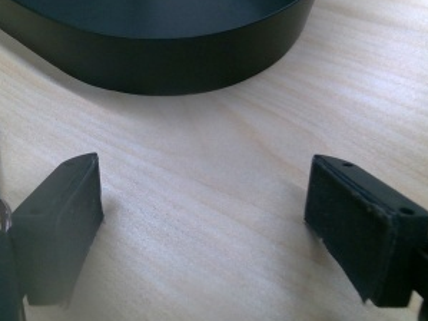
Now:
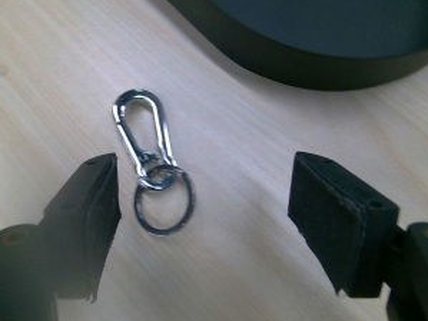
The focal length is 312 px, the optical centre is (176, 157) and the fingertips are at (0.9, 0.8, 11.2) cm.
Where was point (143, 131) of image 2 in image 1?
out of view
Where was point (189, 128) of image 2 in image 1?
[26, 154]
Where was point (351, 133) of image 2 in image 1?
[215, 133]
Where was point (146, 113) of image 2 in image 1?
out of view
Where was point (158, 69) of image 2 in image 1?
out of view
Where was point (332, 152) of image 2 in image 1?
[197, 155]
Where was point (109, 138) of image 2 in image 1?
out of view
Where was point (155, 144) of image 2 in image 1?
out of view
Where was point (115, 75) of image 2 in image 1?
out of view
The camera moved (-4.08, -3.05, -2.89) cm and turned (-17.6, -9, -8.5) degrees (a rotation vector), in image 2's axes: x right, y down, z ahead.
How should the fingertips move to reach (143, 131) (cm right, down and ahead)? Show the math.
In image 1: out of view, so can't triangulate
Depth by eye ≈ 14.7 cm
Right of the camera = (x − centre x) × depth ÷ focal length = (143 − 176) × 14.7 ÷ 312 = -1.6 cm
Down from the camera = (y − centre y) × depth ÷ focal length = (131 − 157) × 14.7 ÷ 312 = -1.2 cm
From the fingertips = (right, down, depth) − fingertips = (-1.6, -1.2, 14.7) − (0.9, 0.8, 11.2) = (-2.5, -2.0, 3.5) cm
Between the fingers? no
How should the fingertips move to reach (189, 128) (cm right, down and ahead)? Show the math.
In image 1: (26, 154)
Lens distortion: small
Corrected for the turn = (26, 154) rotated by (17.6, 9, 8.5) degrees = (85, 39)
Disparity in x = 85 − 189 = -104 px
Pixels from centre = 85 − 176 = -91 px
Depth = (focal length × move right − pixels from centre × move ahead) ÷ disparity = (312 × (-4.08) − (-91) × (-2.89)) ÷ (-104) = (-1272.96 − 262.99) ÷ (-104) = -1535.95 ÷ (-104) = 14.8 cm
Right of the camera = (x − centre x) × depth ÷ focal length = (189 − 176) × 14.8 ÷ 312 = 0.6 cm
Down from the camera = (y − centre y) × depth ÷ focal length = (128 − 157) × 14.8 ÷ 312 = -1.4 cm
From the fingertips = (right, down, depth) − fingertips = (0.6, -1.4, 14.8) − (0.9, 0.8, 11.2) = (-0.3, -2.2, 3.6) cm
Between the fingers? no
